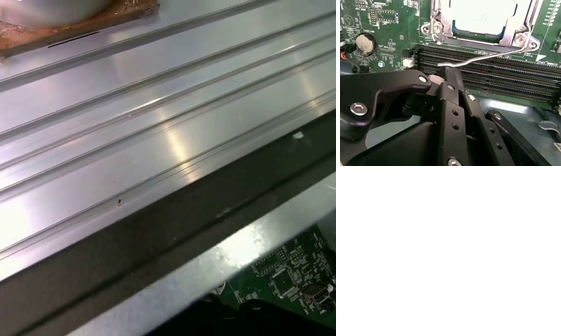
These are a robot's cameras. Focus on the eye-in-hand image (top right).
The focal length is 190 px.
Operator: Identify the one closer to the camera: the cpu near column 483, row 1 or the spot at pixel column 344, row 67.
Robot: The cpu near column 483, row 1.
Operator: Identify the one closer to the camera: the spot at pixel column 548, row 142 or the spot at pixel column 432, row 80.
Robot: The spot at pixel column 432, row 80.
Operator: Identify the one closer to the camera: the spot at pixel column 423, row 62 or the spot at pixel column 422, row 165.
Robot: The spot at pixel column 422, row 165.
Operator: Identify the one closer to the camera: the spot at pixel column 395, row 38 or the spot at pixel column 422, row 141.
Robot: The spot at pixel column 422, row 141.
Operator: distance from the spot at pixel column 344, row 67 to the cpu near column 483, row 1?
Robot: Approximately 7.3 inches.
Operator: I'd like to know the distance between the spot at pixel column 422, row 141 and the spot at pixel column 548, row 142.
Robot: Approximately 5.3 inches.
